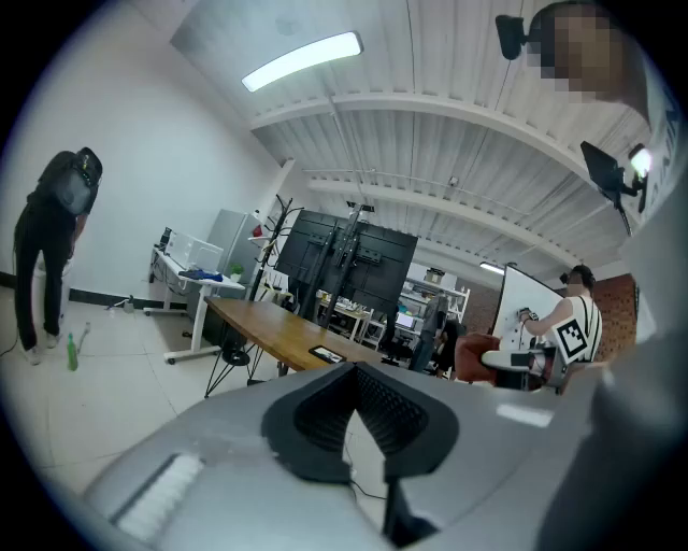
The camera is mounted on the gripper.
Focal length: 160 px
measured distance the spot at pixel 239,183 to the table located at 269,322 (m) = 2.23
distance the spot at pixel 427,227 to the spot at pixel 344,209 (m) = 1.87
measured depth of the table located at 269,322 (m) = 0.84
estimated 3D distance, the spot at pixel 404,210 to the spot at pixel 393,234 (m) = 1.93
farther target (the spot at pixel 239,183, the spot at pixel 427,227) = spot at pixel 427,227
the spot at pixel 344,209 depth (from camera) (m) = 3.54
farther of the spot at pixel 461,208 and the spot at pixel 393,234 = spot at pixel 461,208
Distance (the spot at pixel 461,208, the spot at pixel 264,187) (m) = 3.13
